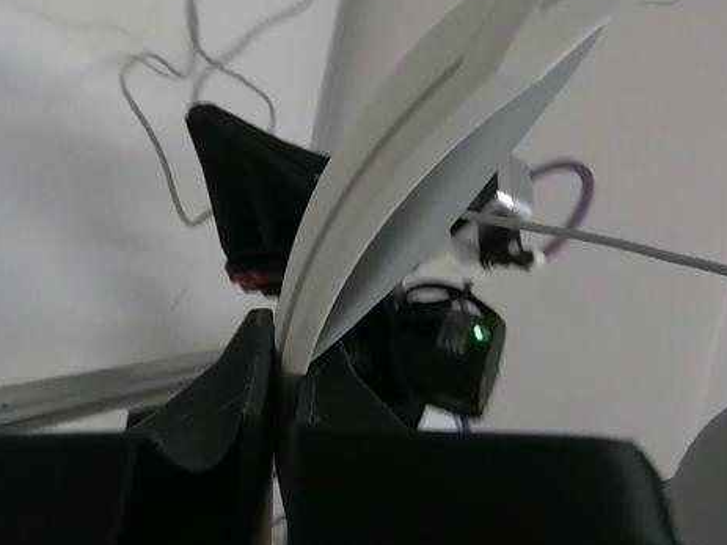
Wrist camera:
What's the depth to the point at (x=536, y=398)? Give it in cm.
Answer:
About 84 centimeters.
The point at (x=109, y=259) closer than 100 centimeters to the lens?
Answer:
Yep.
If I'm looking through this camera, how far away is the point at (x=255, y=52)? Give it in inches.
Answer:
About 28 inches.
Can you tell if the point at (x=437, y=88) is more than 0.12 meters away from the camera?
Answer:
Nope.
